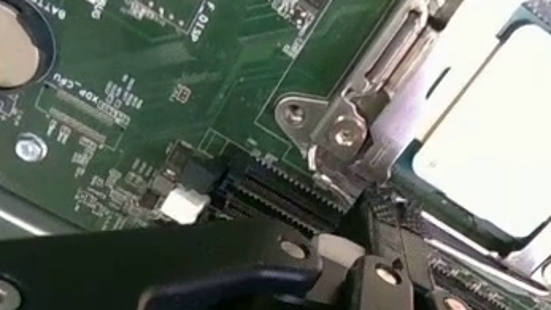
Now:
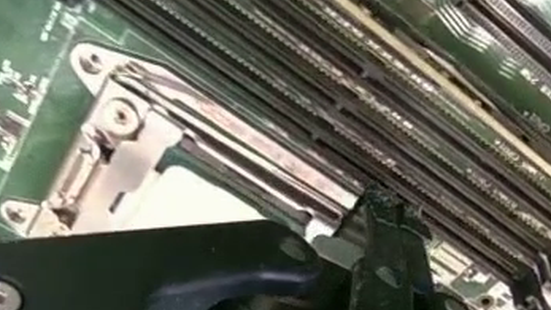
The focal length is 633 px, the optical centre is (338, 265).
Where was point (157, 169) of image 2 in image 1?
[500, 34]
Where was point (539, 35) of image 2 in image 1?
out of view
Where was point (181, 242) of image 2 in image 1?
on the gripper
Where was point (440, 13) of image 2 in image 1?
out of view
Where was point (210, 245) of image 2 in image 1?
on the gripper
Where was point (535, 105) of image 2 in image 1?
out of view
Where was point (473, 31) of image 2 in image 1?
out of view
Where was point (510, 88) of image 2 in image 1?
out of view
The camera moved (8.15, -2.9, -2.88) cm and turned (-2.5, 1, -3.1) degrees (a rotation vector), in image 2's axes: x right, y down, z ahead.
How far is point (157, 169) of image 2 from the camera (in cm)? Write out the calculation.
Same point in image 1: (500, 34)
Lens distortion: small
With the camera's turn undone = (500, 34) rotated by (2.5, -1, 3.1) degrees = (504, 12)
Disparity in x = 504 − 157 = 347 px
Pixels from centre = 504 − 338 = 166 px
Depth = (focal length × move right − pixels from centre × move ahead) ÷ disparity = (633 × 8.15 − 166 × (-2.88)) ÷ 347 = (5158.95 − (-478.08)) ÷ 347 = 5637.03 ÷ 347 = 16.2 cm
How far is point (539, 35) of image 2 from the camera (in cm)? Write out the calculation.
Same point in image 1: out of view, so can't triangulate
Depth by eye ≈ 13.3 cm
